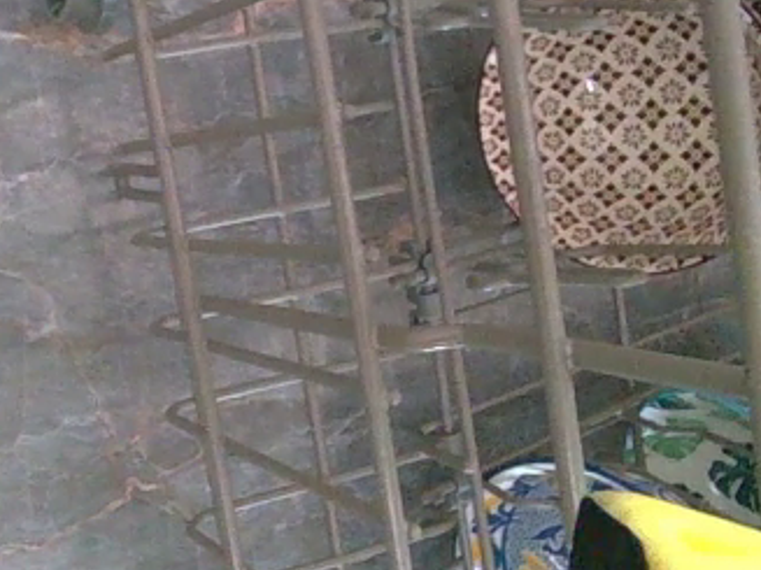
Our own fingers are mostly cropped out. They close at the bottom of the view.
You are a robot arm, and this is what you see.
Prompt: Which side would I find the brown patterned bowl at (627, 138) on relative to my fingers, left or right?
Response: right

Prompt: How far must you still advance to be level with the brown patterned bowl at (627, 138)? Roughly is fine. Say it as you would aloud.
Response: two hundred eighty-eight millimetres

